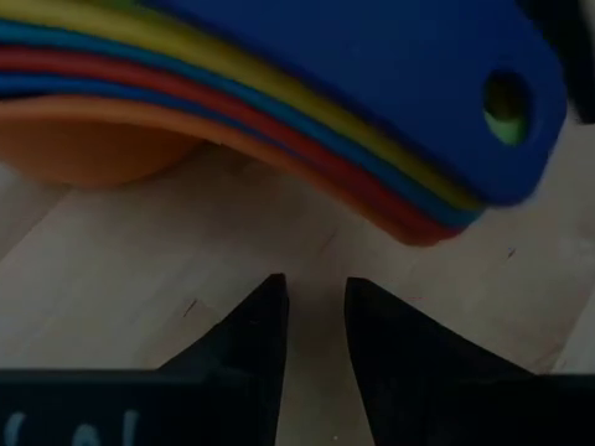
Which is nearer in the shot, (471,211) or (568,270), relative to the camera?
(471,211)

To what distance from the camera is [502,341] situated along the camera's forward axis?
105 millimetres

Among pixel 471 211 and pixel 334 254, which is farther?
pixel 334 254

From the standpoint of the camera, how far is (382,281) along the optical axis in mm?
107

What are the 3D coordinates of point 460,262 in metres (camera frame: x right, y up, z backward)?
(0.044, -0.011, -0.110)

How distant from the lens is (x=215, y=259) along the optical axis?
10.5 centimetres

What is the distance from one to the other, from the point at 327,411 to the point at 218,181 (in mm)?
66

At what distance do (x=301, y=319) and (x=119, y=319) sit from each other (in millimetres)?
46

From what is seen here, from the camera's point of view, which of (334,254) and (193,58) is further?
(334,254)

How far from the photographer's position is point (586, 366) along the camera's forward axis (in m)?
0.105

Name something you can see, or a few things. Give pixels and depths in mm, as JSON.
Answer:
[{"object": "handles", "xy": [428, 148], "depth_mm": 57}]

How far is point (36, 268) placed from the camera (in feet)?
0.334

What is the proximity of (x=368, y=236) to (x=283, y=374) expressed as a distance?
4.2 centimetres

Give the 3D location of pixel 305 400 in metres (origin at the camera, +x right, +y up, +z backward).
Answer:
(0.002, -0.043, -0.097)

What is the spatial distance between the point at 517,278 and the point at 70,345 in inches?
4.63

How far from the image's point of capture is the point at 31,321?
98mm

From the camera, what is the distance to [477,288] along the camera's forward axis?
0.108 meters

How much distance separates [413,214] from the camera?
64mm
